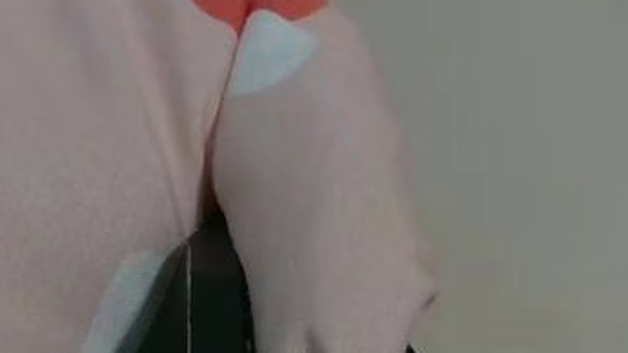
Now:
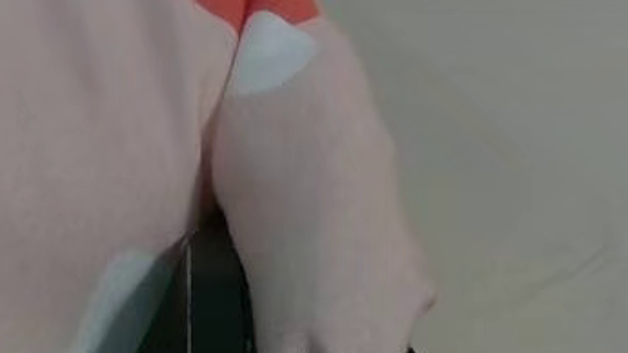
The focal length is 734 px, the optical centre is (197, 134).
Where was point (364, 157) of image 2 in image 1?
moved
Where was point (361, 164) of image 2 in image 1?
moved
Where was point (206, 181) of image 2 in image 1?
moved
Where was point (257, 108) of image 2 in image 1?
moved
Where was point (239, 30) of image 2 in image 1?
moved
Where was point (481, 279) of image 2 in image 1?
hidden
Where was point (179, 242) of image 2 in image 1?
moved
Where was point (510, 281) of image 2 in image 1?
hidden
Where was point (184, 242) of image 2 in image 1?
moved
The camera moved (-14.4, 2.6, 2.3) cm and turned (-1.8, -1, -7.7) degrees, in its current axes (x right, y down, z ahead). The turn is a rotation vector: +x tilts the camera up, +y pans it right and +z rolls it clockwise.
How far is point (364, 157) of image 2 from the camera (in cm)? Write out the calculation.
Same point in image 1: it moved, so can't triangulate
Depth by eye ≈ 9.3 cm
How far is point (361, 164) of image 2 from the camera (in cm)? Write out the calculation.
Same point in image 1: it moved, so can't triangulate
Depth by eye ≈ 9.2 cm
